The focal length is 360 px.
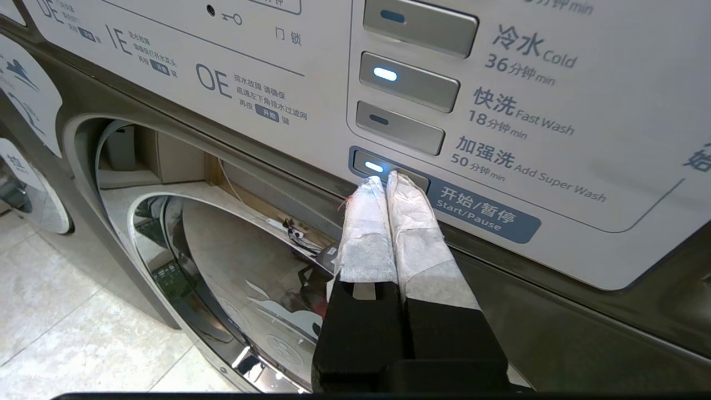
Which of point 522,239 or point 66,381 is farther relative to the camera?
point 66,381

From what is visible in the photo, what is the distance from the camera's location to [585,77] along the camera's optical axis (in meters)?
0.079

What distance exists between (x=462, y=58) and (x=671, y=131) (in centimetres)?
4.8

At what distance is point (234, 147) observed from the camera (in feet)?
0.549

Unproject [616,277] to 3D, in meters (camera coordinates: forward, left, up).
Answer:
(0.111, -0.079, -0.024)

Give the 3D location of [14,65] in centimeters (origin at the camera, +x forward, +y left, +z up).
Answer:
(24.5, 24.3, 9.4)

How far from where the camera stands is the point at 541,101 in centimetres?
8.6

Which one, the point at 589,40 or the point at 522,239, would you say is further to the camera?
the point at 522,239

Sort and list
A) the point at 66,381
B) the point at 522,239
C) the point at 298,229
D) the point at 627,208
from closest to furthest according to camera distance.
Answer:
the point at 627,208, the point at 522,239, the point at 298,229, the point at 66,381

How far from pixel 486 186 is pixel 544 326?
0.075 meters

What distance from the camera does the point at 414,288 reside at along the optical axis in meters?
0.082

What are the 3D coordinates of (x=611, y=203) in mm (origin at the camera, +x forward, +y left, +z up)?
(95, -67, -1)

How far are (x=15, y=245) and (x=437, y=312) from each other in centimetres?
152.6

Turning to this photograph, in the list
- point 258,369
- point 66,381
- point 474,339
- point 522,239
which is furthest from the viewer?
point 66,381

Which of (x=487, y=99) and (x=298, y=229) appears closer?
(x=487, y=99)

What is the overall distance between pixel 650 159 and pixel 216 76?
138 mm

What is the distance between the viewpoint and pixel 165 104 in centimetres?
17.0

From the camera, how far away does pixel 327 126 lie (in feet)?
0.410

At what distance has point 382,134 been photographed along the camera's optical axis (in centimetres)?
11.6

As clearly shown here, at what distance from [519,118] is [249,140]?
11.1cm

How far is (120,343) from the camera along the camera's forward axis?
0.929m

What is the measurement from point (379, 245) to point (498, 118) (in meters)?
0.046

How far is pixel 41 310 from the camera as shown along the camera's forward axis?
3.207 ft
